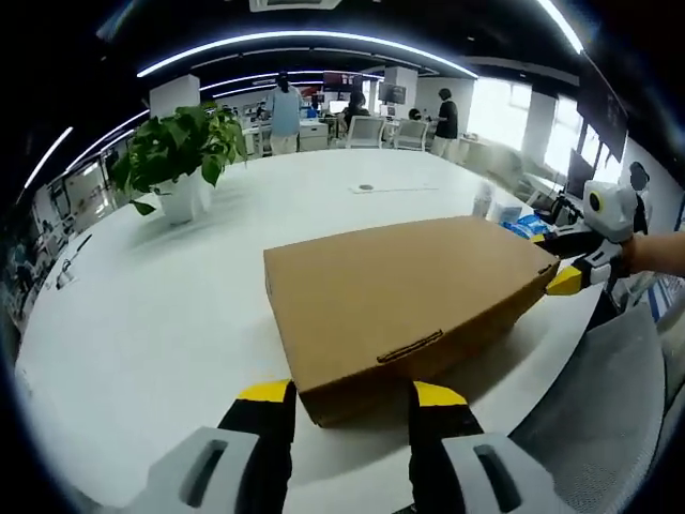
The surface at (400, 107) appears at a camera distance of 296.9 cm.
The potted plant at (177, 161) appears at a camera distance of 30.7 cm.
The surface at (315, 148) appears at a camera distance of 264.7 cm.
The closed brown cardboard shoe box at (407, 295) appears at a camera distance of 13.8 cm.
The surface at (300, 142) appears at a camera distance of 251.8 cm.
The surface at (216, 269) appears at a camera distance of 32.1 cm.
